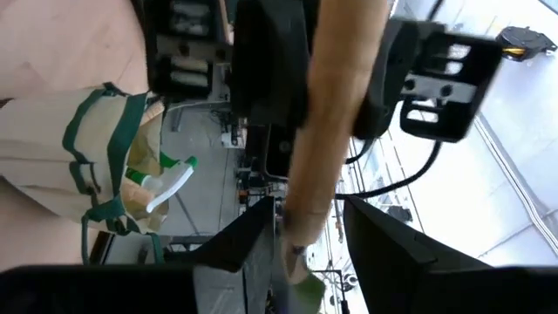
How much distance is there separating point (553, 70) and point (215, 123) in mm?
4356

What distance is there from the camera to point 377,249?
7.5 centimetres

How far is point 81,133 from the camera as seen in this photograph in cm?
27.0

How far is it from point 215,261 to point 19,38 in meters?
0.425

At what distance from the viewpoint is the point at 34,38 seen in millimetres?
344

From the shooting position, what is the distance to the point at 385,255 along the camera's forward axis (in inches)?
2.76

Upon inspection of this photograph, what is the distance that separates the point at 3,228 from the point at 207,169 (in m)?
4.198

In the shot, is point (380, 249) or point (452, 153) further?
point (452, 153)

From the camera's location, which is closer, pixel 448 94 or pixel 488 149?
pixel 448 94

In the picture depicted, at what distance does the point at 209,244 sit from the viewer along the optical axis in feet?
0.218

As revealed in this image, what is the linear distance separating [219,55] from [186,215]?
139.30 inches

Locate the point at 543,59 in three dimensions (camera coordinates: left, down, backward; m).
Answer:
(-2.366, -0.885, -2.498)

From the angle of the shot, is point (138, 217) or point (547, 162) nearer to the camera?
point (138, 217)

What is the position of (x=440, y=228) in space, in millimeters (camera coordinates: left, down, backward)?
(-1933, 851, -3355)

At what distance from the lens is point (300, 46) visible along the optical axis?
10.0 cm

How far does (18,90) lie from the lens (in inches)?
12.71

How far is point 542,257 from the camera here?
7.678 ft

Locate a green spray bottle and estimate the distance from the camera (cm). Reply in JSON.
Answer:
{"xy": [161, 185], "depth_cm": 37.0}
